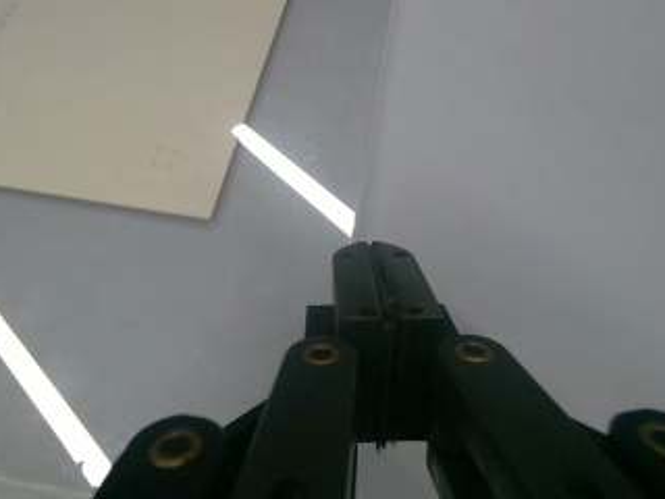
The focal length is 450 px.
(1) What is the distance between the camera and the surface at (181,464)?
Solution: 5.2cm.
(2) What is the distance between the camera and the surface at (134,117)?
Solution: 17.6cm.
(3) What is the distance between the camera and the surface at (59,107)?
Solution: 17.8cm.
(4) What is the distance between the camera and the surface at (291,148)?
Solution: 17.1cm.
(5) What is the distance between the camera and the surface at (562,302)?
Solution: 14.5cm.
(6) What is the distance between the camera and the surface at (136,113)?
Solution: 17.8cm.
